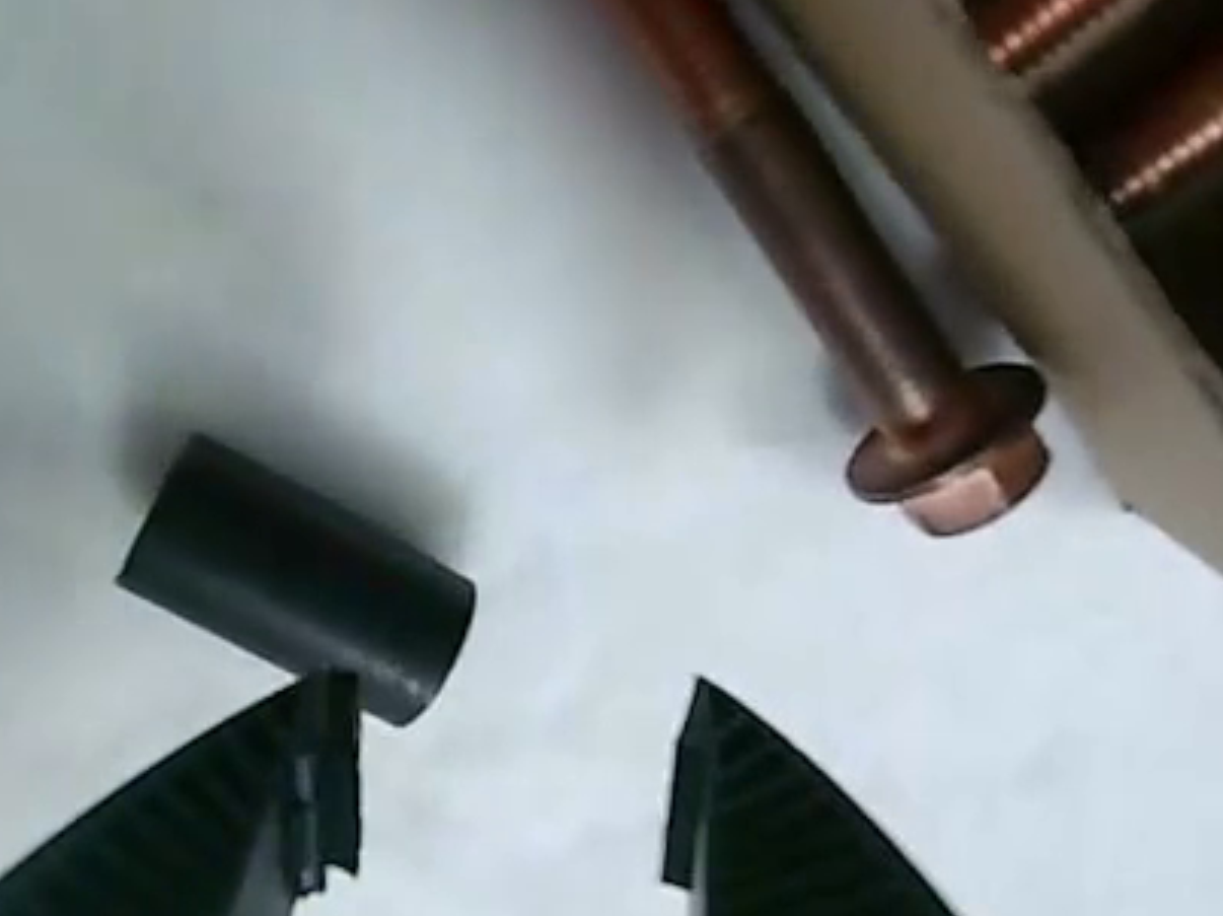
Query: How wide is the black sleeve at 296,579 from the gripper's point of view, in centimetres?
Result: 1.7 cm
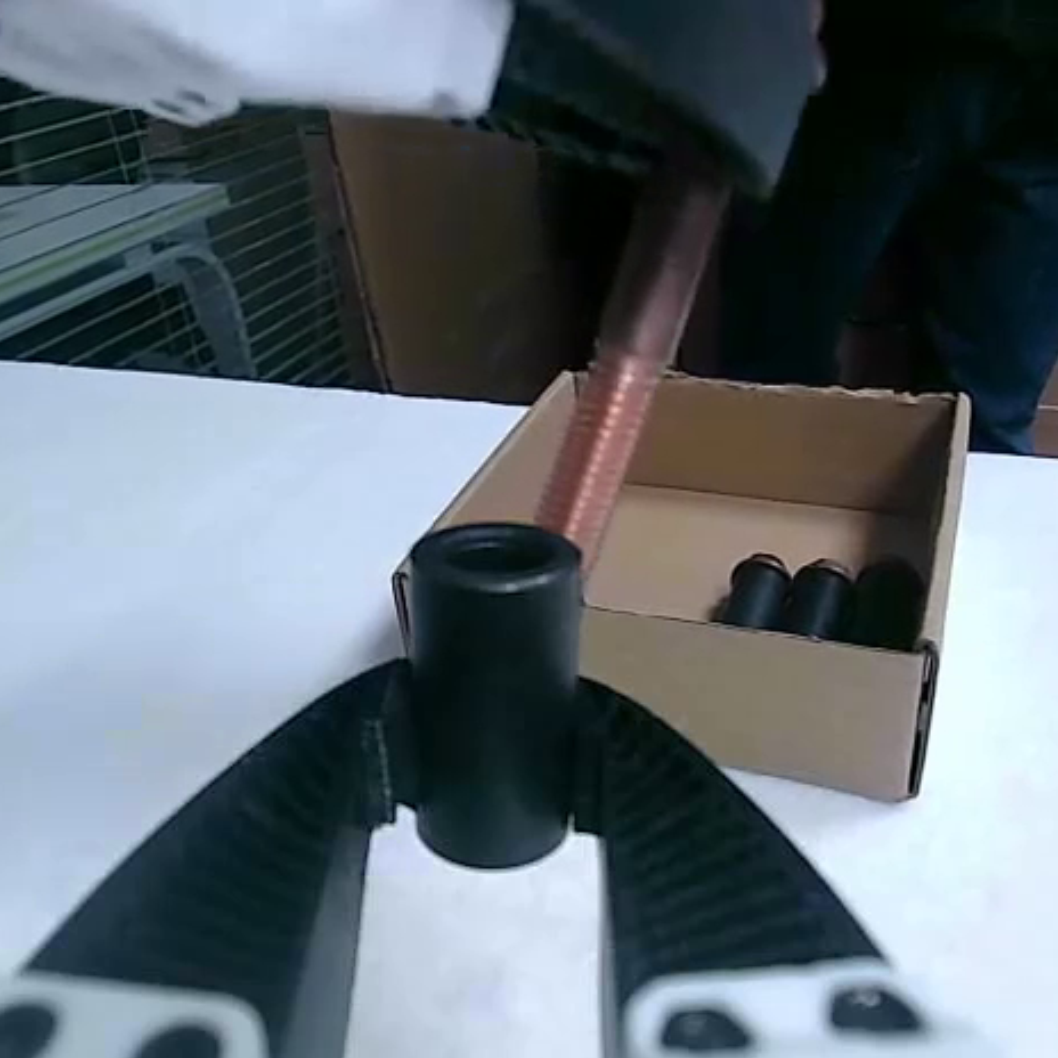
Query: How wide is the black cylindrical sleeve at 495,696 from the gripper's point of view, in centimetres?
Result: 2.0 cm
